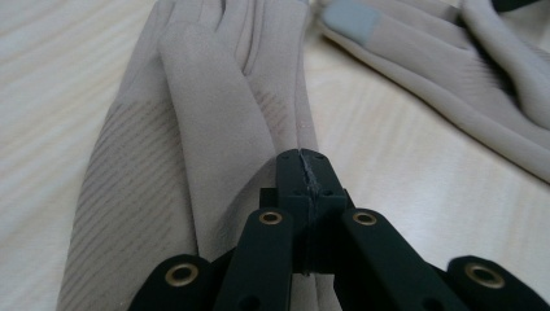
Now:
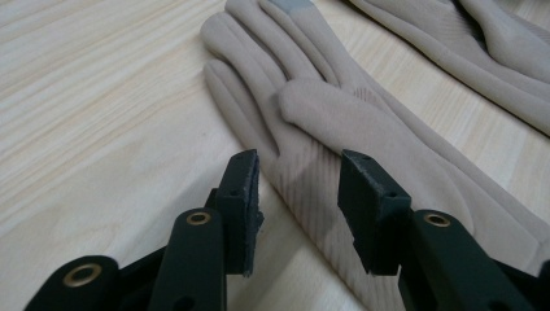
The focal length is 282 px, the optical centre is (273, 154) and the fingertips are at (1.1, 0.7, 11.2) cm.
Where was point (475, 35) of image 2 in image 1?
[504, 89]
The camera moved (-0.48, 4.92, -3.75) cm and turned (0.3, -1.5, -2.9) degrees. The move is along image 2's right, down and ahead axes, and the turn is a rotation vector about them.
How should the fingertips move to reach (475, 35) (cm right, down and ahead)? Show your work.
In image 1: (504, 89)
Lens distortion: small
With the camera's turn undone = (504, 89) rotated by (-0.3, 1.5, 2.9) degrees = (519, 101)
Parallax in y = 101 - 35 = 66 px
Pixels from centre = 101 - 154 = -53 px
Depth = (focal length * move down - pixels from centre * move ahead) / parallax = (282 * 4.92 - (-53) * (-3.75)) / 66 = (1387.44 - 198.75) / 66 = 1188.69 / 66 = 18.0 cm
Right of the camera = (x - centre x) * depth / focal length = (475 - 273) * 18.0 / 282 = 12.9 cm
Down from the camera = (y - centre y) * depth / focal length = (35 - 154) * 18.0 / 282 = -7.6 cm
From the fingertips = (right, down, depth) - fingertips = (12.9, -7.6, 18.0) - (1.1, 0.7, 11.2) = (11.8, -8.3, 6.8) cm
Between the fingers? no
